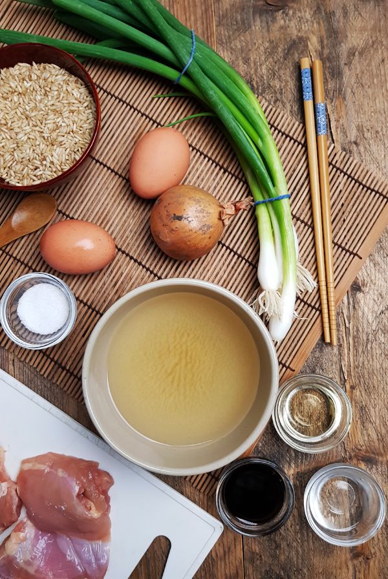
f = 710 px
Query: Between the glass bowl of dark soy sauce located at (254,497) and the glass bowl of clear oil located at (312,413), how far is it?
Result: Close to 8.2 cm.
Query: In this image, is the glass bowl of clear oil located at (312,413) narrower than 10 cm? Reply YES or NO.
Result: YES
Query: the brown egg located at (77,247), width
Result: I'd say 4.0 cm.
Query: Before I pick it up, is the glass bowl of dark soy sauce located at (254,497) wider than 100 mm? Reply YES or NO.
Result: NO
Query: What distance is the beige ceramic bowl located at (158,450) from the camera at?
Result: The camera is 53.5 cm from the beige ceramic bowl located at (158,450).
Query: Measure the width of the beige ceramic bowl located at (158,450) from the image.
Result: 14.3 cm wide.
